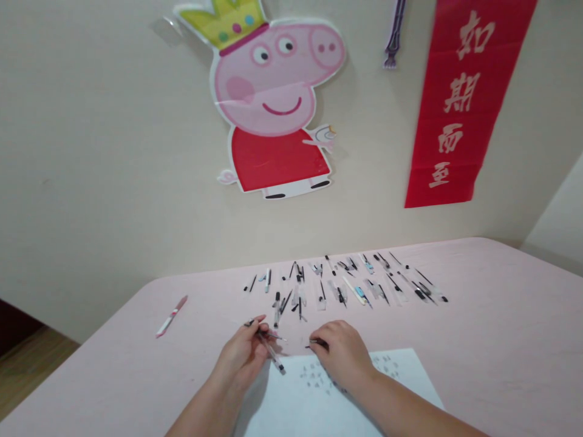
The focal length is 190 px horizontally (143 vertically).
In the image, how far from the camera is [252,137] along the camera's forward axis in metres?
0.447

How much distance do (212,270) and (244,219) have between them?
0.294m

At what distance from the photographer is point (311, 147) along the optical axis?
460 mm

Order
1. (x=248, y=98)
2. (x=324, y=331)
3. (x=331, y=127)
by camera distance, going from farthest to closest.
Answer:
1. (x=331, y=127)
2. (x=248, y=98)
3. (x=324, y=331)

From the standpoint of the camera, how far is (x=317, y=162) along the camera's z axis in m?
0.479

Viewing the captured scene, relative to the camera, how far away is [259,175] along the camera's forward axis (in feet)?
1.641

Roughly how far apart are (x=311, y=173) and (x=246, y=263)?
0.458 meters

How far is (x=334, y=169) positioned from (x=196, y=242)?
50.2 centimetres

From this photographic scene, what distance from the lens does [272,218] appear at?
583mm

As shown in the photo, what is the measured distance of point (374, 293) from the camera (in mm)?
470

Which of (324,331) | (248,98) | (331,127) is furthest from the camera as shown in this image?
(331,127)

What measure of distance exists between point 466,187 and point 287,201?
1.802 feet

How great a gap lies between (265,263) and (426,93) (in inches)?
29.61

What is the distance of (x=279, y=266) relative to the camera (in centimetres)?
64.9

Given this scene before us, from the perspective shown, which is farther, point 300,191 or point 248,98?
point 300,191

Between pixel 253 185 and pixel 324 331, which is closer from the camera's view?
pixel 324 331

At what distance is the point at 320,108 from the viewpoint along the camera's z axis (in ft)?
1.388

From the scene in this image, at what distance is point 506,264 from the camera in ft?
1.624

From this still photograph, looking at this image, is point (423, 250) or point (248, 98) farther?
point (423, 250)

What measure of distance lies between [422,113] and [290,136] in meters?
0.322

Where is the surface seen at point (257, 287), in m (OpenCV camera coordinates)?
(-0.099, 0.271, 0.567)

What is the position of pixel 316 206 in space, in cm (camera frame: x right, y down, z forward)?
(7.4, -4.9, 56.5)

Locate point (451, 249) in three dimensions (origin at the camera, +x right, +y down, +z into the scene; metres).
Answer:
(0.545, 0.138, 0.603)
